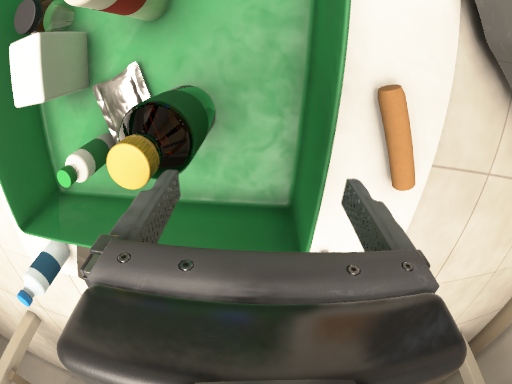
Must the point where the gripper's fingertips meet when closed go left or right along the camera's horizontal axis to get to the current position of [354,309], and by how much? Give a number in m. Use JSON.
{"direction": "right", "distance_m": 0.021}

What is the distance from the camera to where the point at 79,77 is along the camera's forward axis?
235 millimetres

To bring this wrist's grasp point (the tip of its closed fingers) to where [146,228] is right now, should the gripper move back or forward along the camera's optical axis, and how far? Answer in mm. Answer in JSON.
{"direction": "back", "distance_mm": 54}

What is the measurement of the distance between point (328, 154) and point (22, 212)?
406 mm

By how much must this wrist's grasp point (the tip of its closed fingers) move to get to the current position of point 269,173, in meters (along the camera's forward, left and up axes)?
(0.164, -0.013, 0.021)

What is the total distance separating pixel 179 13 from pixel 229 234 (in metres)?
0.27

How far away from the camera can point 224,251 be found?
7.6cm

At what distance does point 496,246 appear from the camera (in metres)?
0.43

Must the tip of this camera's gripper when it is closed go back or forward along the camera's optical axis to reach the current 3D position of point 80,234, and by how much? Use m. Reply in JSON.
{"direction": "forward", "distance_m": 0.101}

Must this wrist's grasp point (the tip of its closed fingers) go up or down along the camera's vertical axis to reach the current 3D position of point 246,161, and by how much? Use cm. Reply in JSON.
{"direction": "up", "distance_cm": 3.6}

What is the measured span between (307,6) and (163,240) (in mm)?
314

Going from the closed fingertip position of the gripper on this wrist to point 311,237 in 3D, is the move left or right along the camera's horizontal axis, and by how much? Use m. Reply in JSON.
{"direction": "right", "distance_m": 0.049}

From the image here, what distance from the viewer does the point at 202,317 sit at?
0.05 m

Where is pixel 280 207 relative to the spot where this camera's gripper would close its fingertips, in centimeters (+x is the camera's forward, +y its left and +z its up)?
(18.6, -3.0, -2.5)

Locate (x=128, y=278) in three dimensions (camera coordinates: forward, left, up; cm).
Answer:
(6.2, 3.6, -2.5)

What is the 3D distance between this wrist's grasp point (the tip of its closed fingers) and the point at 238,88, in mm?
162

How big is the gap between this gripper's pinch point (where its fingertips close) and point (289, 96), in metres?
0.16

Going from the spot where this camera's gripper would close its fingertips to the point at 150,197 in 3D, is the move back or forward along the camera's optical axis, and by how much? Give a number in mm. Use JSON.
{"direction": "back", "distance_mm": 39}

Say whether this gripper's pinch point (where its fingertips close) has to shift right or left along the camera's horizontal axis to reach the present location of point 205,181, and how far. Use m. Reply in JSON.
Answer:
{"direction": "left", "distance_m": 0.073}

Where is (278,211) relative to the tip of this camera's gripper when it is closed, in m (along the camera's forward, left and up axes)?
(0.178, -0.026, -0.030)
